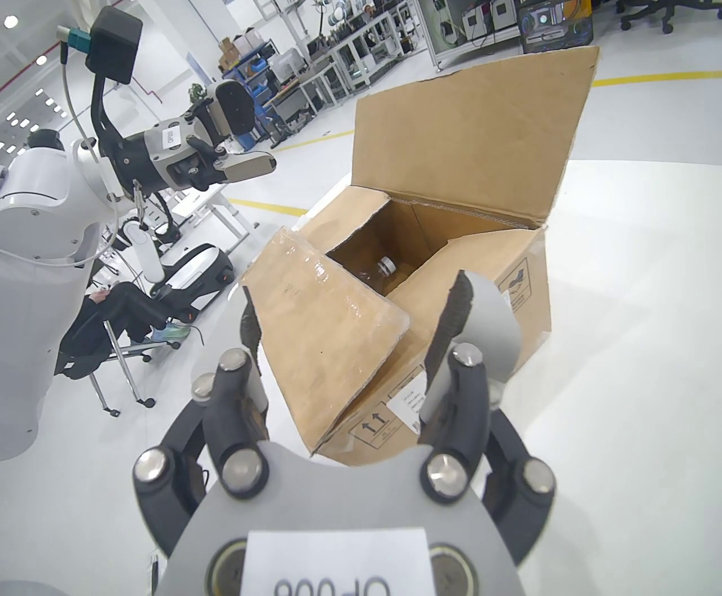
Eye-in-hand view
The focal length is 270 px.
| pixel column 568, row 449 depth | 0.227m |
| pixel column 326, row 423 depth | 0.183m |
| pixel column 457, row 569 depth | 0.048m |
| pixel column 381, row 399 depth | 0.191m |
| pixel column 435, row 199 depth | 0.289m |
